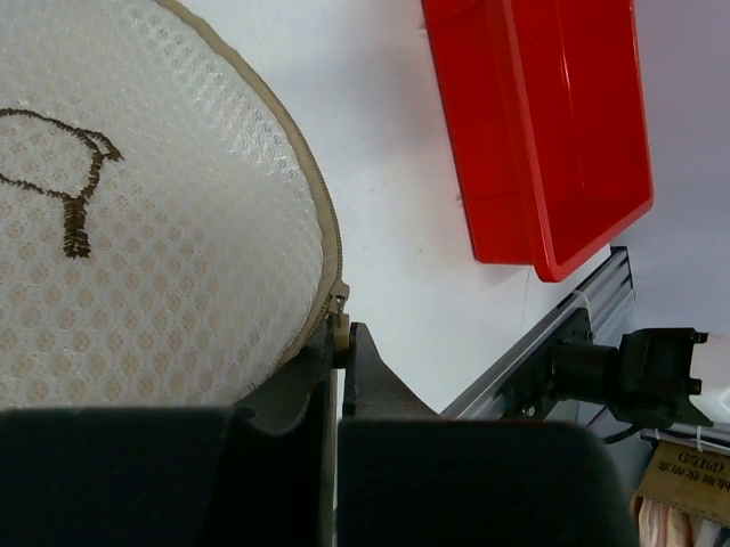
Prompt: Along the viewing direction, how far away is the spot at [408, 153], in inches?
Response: 13.7

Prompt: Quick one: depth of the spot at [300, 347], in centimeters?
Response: 12.3

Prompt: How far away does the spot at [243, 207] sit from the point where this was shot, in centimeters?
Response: 12.9

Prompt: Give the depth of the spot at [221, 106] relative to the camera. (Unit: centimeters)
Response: 13.3

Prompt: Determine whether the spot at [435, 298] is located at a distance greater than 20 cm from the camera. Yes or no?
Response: Yes.

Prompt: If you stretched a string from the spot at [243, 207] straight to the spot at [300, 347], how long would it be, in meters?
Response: 0.043

